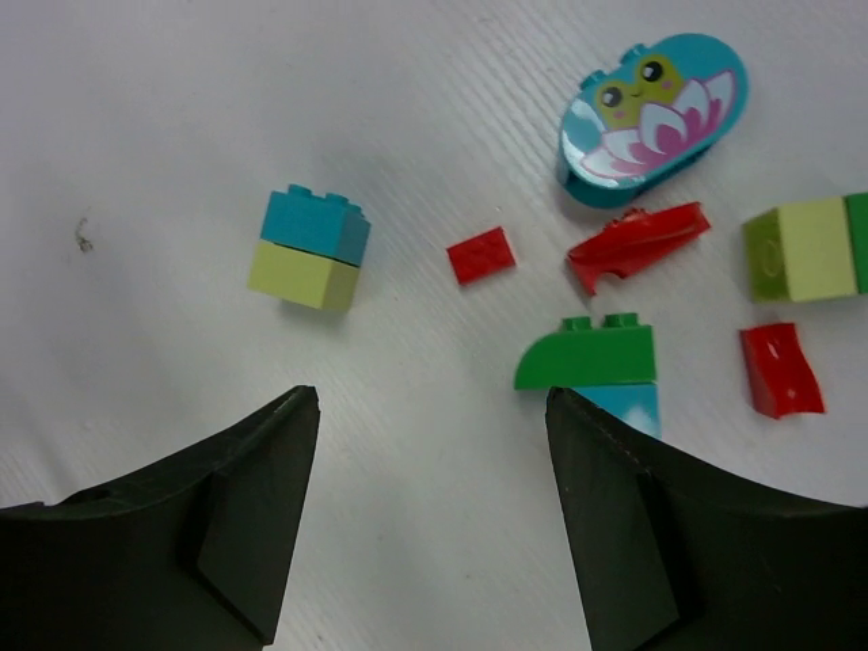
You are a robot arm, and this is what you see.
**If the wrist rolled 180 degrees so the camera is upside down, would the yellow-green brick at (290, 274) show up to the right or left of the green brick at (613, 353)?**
Right

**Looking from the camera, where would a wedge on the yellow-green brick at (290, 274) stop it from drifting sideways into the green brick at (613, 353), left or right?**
Right

